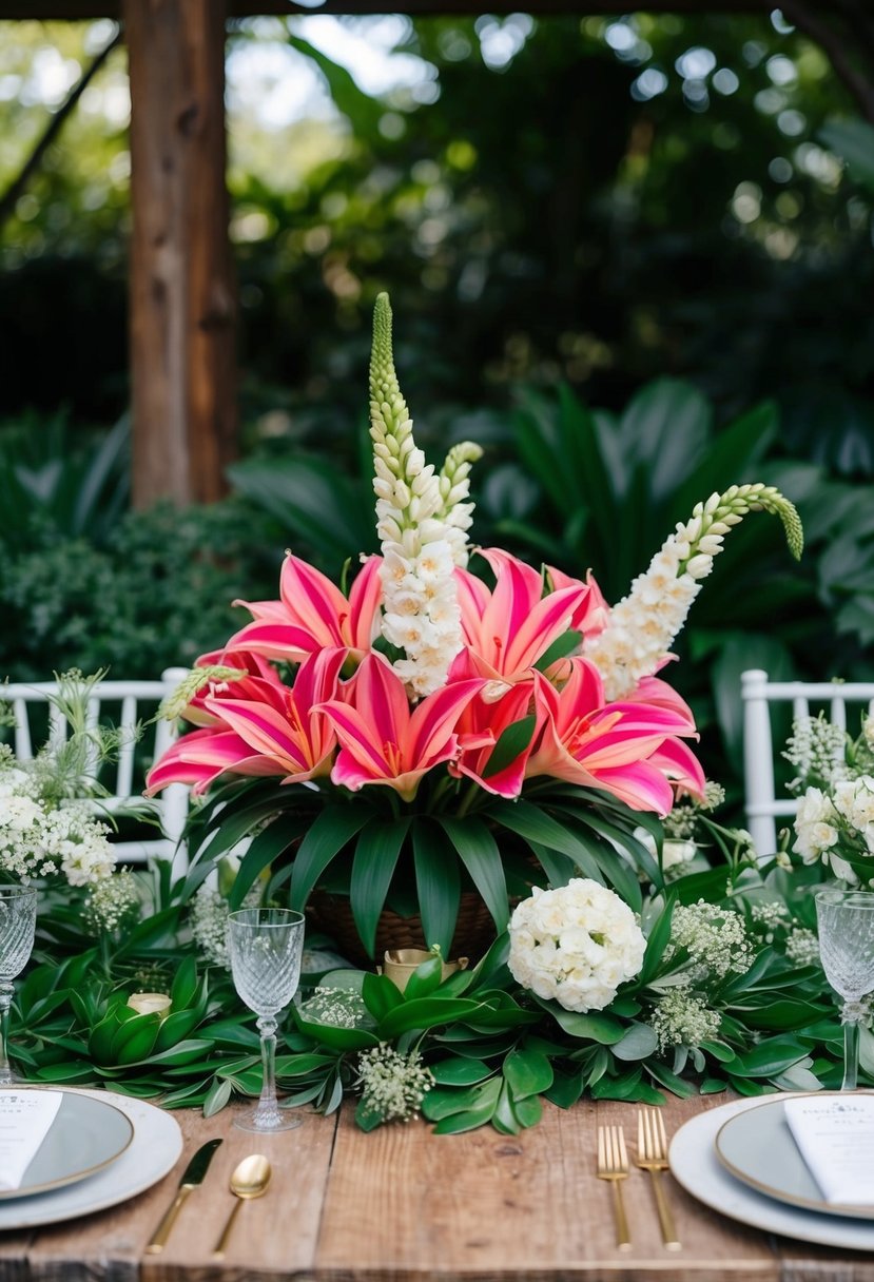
How long is the crystal goblet at 267,992 at its longest point?
It measures roughly 0.18m.

I'm trying to figure out if the gold spoon or the wicker basket is closer to the camera. Which?
Closer: the gold spoon

What is the depth value of the crystal goblet at 267,992?
It's about 1.59m away.

